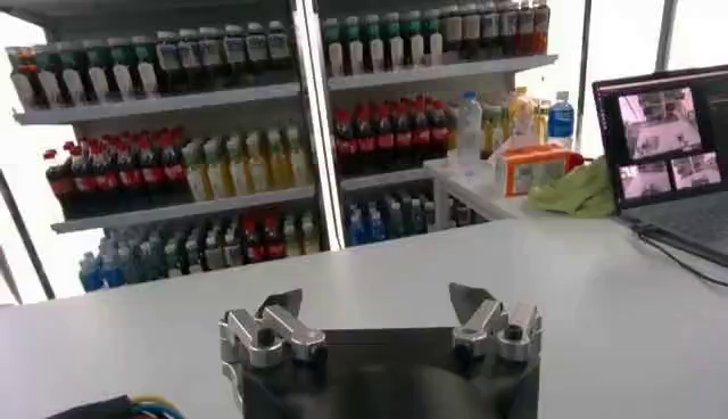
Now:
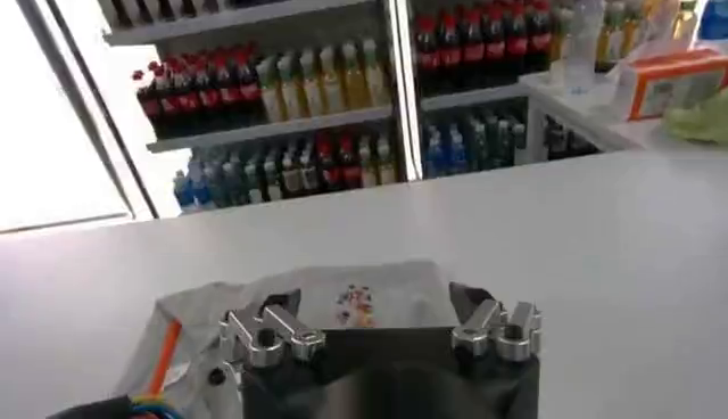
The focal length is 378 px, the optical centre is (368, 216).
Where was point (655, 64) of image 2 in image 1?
[518, 153]
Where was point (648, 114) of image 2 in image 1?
[519, 191]
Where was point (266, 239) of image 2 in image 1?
[185, 310]
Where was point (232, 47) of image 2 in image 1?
[157, 130]
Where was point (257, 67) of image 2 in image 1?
[183, 149]
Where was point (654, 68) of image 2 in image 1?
[518, 156]
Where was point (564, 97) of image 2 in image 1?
[460, 179]
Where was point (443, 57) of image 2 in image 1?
[359, 144]
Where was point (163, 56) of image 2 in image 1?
[81, 137]
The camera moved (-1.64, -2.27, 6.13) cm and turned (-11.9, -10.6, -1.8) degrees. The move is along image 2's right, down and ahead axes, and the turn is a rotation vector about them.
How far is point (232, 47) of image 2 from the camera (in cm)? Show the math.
Same point in image 1: (157, 130)
Lens distortion: small
With the camera's turn undone = (157, 130) rotated by (11.9, 10.6, 1.8) degrees = (234, 47)
Disparity in x = 234 - 232 = 2 px, too small to triangulate
Depth by eye ≈ 140.0 cm
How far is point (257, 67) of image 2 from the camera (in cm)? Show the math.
Same point in image 1: (183, 149)
Lens distortion: small
With the camera's turn undone = (183, 149) rotated by (11.9, 10.6, 1.8) degrees = (259, 67)
Disparity in x = 259 - 257 = 2 px, too small to triangulate
Depth by eye ≈ 124.1 cm
